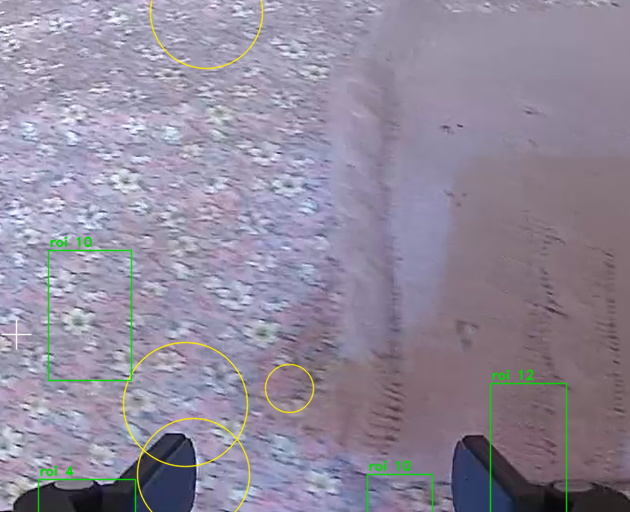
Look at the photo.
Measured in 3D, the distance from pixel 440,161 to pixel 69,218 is 16.8 centimetres.
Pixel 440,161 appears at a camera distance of 30.8 centimetres.
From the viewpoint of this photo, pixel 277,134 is 33.8 centimetres away.
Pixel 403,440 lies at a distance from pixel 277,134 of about 16.7 centimetres.
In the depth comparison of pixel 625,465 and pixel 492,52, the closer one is pixel 625,465.
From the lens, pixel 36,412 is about 25.9 centimetres away.
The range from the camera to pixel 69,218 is 32.0 centimetres.
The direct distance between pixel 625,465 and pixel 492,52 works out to 22.5 centimetres.
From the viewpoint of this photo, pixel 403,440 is 22.5 centimetres away.
